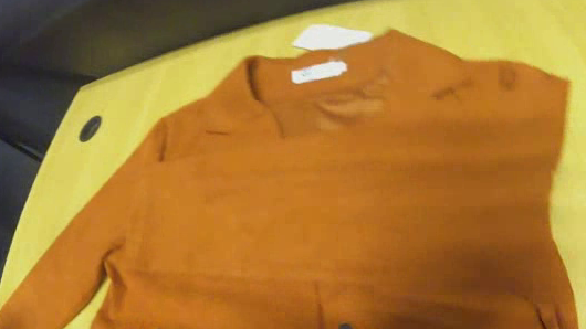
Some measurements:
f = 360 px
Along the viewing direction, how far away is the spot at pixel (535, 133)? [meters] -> Looks like 0.219 m.
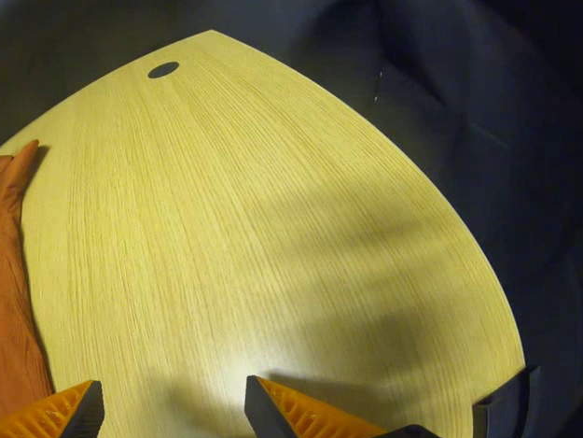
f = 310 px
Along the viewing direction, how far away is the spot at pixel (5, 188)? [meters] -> Looks like 0.263 m.
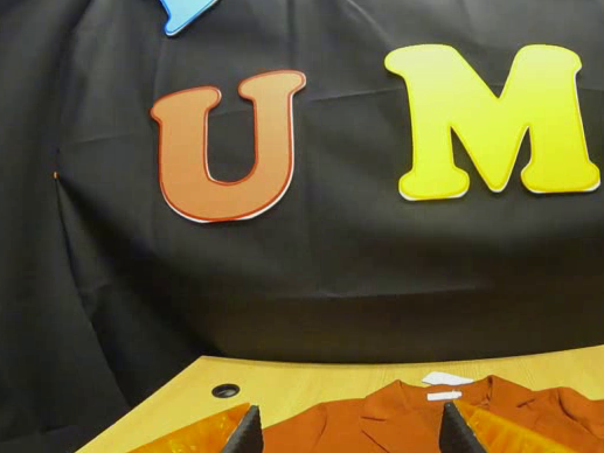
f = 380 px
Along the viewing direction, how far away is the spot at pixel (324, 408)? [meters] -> Looks like 0.513 m.
